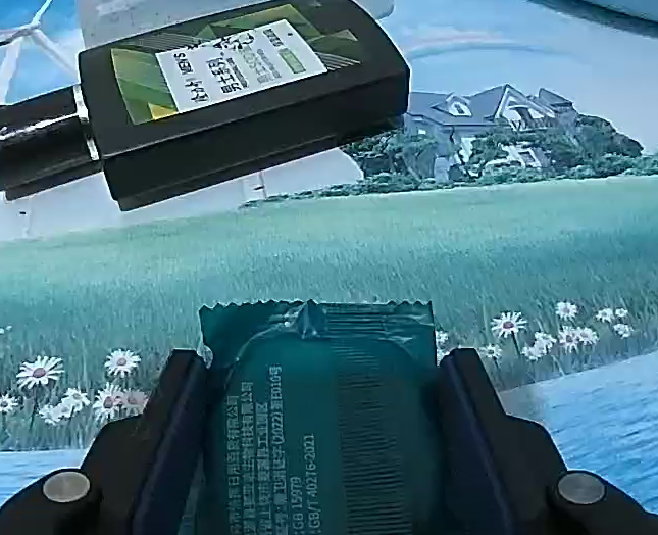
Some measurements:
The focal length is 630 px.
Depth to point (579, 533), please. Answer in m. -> around 0.069 m
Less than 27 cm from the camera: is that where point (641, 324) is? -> yes
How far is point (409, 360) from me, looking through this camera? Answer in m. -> around 0.117 m
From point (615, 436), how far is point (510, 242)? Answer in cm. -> around 5.7 cm
